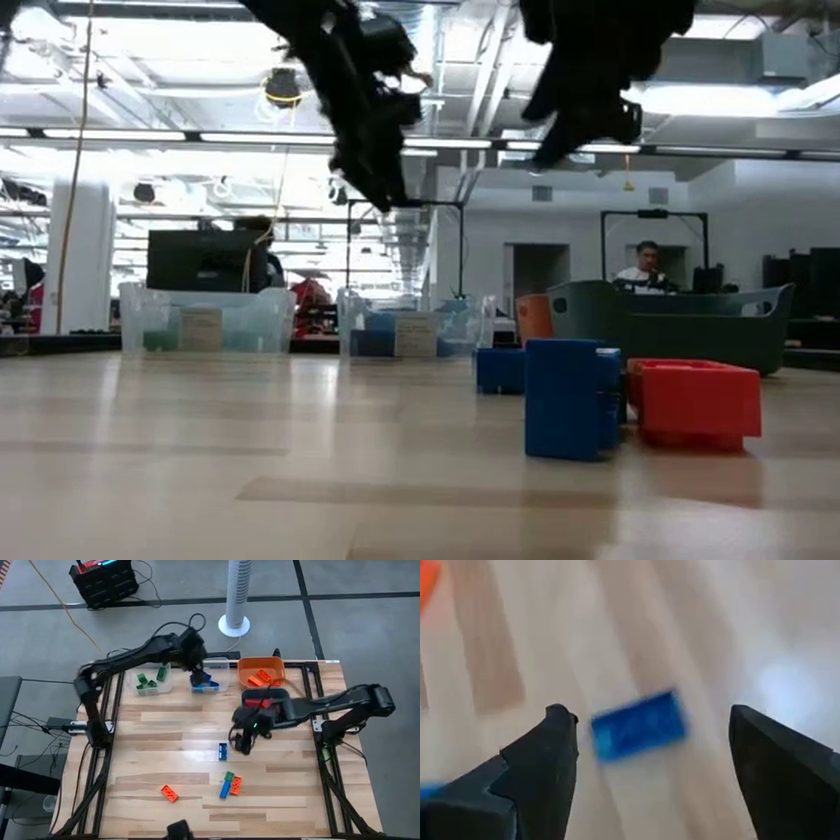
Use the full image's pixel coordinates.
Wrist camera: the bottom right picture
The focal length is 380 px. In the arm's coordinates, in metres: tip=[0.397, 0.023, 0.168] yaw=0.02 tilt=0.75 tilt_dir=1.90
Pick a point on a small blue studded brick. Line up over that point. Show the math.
Small blue studded brick: at (638, 727)
Going straight down, the gripper lands at: (696, 768)
Gap right in the image ≈ -0.036 m
Gap up in the image ≈ 0.027 m
Image right, in the arm's axes = (cos(yaw), sin(yaw)) = (cos(0.02), sin(0.02)) = (1.000, 0.020)
Image up, in the arm's axes = (-sin(yaw), cos(yaw)) = (-0.020, 1.000)
Move = gap right * image right + gap up * image up = -0.036 * (1.000, 0.020) + 0.027 * (-0.020, 1.000) = (-0.037, 0.026) m
New position = tip + move = (0.397, 0.023) + (-0.037, 0.026) = (0.360, 0.049) m
Length of the move = sqrt((-0.037)^2 + 0.026^2) = 0.045 m
Lined up to begin with (within 0.02 m)? 0.045 >= 0.02, so no
